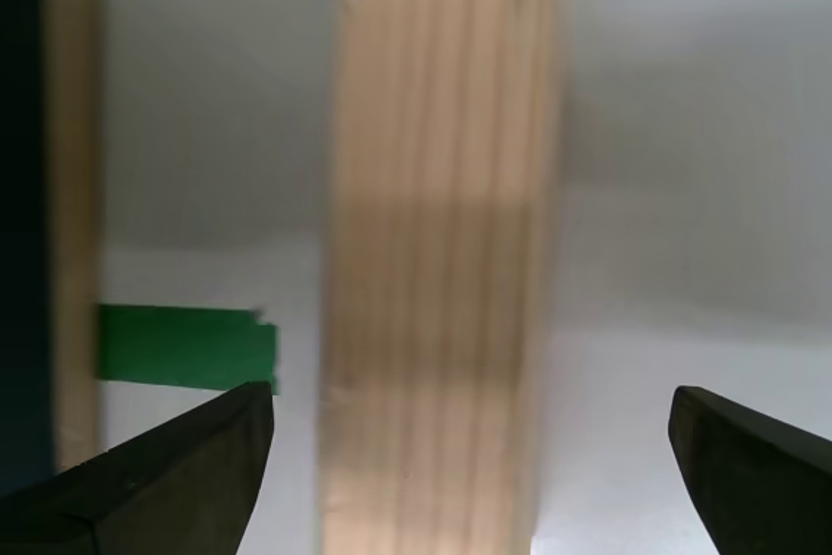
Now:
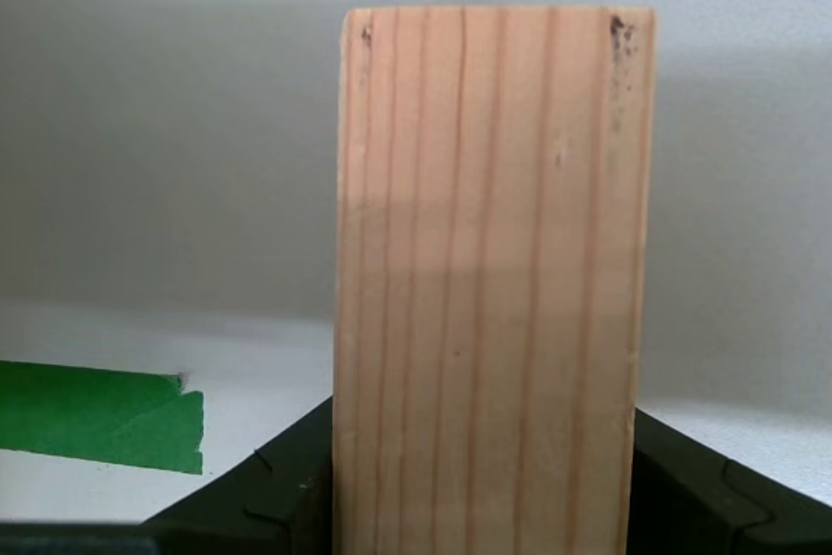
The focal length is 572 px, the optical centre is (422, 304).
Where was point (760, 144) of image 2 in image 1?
[748, 90]
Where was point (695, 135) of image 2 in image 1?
[690, 87]
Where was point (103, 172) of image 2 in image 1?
[201, 147]
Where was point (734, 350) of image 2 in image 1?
[730, 270]
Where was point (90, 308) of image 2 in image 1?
[192, 259]
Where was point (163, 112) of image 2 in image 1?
[248, 95]
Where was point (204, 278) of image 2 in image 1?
[283, 230]
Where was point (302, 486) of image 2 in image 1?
on the gripper
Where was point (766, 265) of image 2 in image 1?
[756, 195]
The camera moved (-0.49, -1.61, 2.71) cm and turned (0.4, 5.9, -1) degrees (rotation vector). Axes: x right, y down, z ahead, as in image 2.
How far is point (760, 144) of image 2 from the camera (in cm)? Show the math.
In image 1: (748, 90)
Lens distortion: small
Without the rotation = (748, 90) rotated by (-0.4, -5.9, 1) degrees = (677, 110)
Shift in x = 677 - 760 = -83 px
Pixels from centre = 677 - 422 = 255 px
Depth = (focal length * move right - pixels from centre * move ahead) / shift = (572 * (-0.49) - 255 * 2.71) / (-83) = (-280.28 - 691.05) / (-83) = -971.33 / (-83) = 11.7 cm
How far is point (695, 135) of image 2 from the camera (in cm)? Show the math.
In image 1: (690, 87)
Lens distortion: small
Without the rotation = (690, 87) rotated by (-0.4, -5.9, 1) degrees = (624, 104)
Shift in x = 624 - 695 = -71 px
Pixels from centre = 624 - 422 = 202 px
Depth = (focal length * move right - pixels from centre * move ahead) / shift = (572 * (-0.49) - 202 * 2.71) / (-71) = (-280.28 - 547.42) / (-71) = -827.7 / (-71) = 11.7 cm
